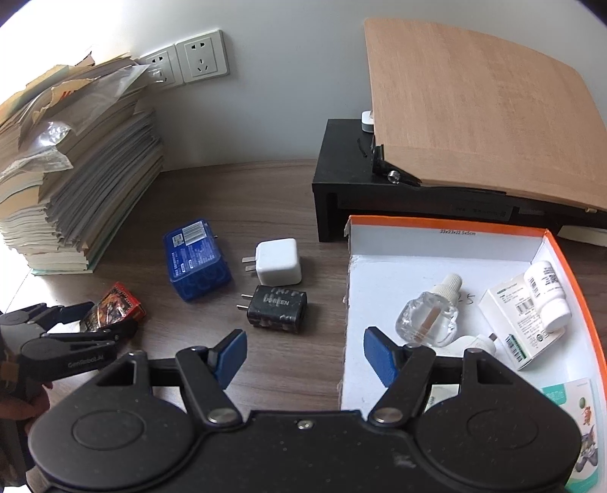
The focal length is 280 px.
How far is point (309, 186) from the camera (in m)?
0.391
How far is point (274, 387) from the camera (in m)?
0.206
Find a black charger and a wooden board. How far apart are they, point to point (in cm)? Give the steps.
Black charger: pixel (279, 308), depth ≈ 23.1 cm
Wooden board: pixel (469, 108), depth ≈ 23.4 cm
Difference in the image plane ≈ 28.6 cm
Depth difference = 23.4 - 23.1 = 0.3 cm
Total distance = √(difference in the image plane² + depth difference²) = √(28.6² + 0.3²) = 28.6 cm
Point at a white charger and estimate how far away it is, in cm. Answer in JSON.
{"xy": [277, 266], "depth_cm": 25.7}
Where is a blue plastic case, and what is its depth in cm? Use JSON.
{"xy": [197, 266], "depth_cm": 25.9}
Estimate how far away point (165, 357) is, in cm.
22.9
